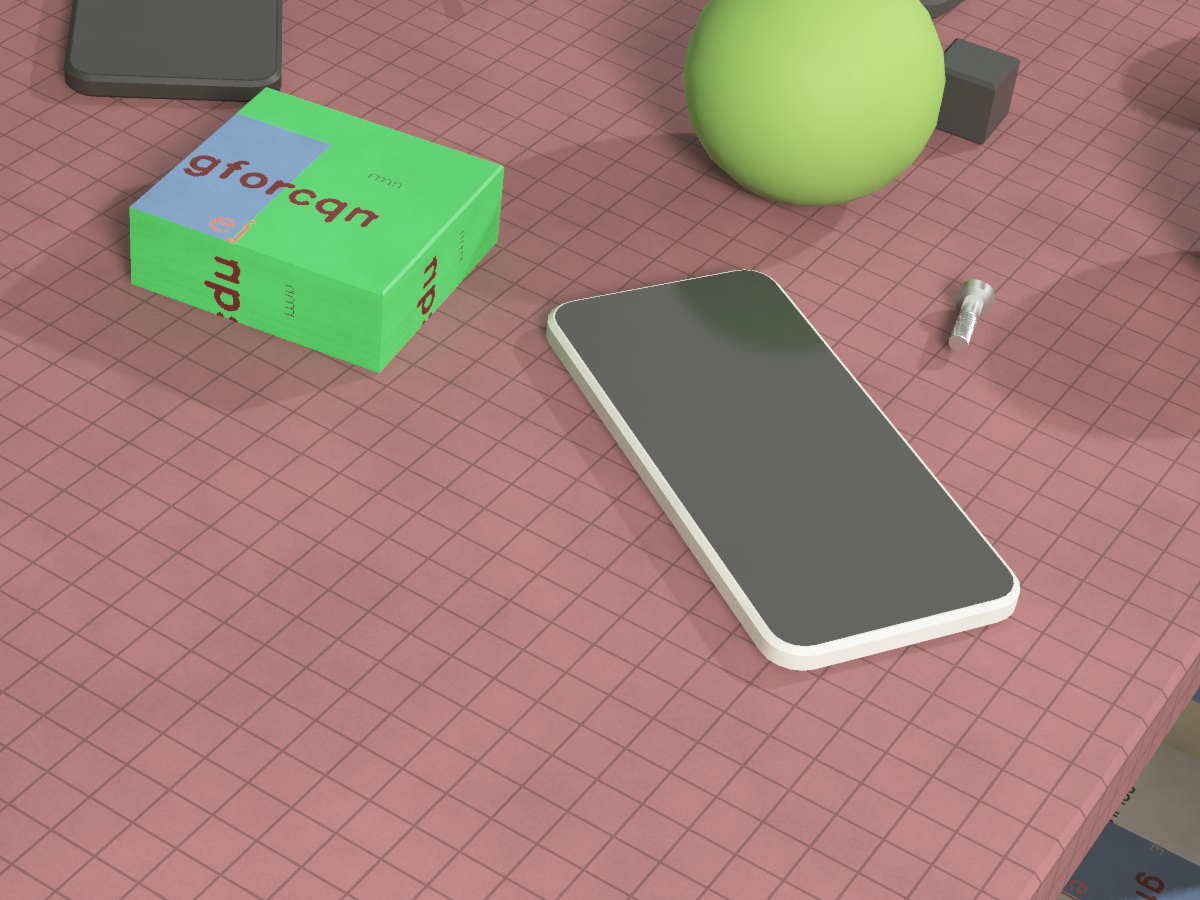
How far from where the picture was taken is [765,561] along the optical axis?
65.2cm

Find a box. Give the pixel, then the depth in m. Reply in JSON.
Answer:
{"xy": [317, 227], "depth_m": 0.713}

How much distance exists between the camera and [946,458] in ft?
2.316

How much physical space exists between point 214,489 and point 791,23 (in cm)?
22.5

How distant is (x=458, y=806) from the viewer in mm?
587

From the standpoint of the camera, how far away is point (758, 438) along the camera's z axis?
0.691m

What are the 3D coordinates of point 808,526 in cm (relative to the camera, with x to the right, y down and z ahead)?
(5.5, 2.0, 66.5)

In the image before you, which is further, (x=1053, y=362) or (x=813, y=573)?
(x=1053, y=362)

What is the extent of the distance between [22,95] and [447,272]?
16.7 cm

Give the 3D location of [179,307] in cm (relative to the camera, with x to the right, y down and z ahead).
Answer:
(-12.1, -4.1, 72.5)

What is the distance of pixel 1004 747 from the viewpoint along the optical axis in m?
0.620

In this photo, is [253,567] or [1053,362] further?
[1053,362]

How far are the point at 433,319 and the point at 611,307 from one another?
0.052m

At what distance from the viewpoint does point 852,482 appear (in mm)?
681

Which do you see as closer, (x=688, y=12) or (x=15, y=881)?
(x=15, y=881)

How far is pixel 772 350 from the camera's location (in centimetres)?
72.3

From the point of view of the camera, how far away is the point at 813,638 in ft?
2.072

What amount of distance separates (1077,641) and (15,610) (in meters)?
0.269

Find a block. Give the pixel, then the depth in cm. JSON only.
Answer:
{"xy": [975, 90], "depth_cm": 82.5}
